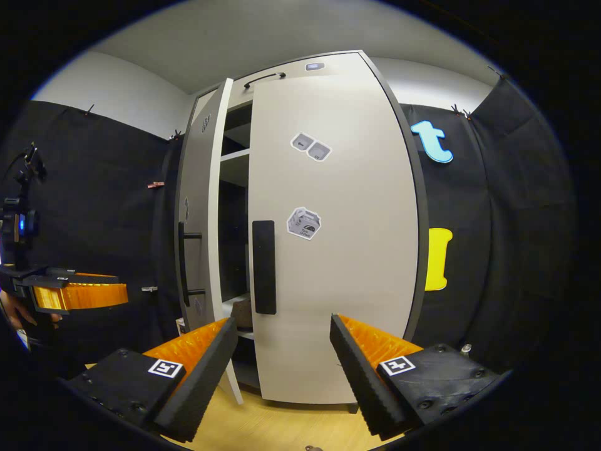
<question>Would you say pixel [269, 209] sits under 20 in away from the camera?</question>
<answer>yes</answer>
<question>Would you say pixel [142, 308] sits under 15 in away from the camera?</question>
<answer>no</answer>
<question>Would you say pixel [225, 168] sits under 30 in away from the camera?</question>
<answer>yes</answer>
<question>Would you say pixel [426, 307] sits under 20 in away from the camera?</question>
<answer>no</answer>
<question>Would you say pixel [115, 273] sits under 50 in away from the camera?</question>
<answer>yes</answer>
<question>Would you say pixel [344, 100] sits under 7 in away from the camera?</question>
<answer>no</answer>
